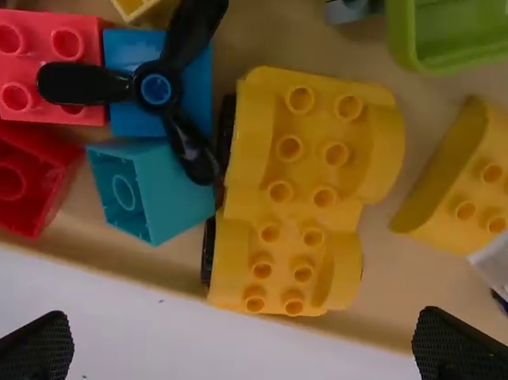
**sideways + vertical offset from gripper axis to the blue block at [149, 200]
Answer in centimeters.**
left: 3.0 centimetres, then up: 2.2 centimetres

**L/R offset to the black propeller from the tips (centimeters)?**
left: 5.3 centimetres

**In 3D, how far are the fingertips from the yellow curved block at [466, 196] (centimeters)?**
about 10.4 centimetres

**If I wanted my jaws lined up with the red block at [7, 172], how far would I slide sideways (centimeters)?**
left: 8.1 centimetres

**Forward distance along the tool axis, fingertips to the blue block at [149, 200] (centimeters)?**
about 3.3 centimetres

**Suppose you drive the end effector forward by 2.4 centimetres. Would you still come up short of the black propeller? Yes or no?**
yes

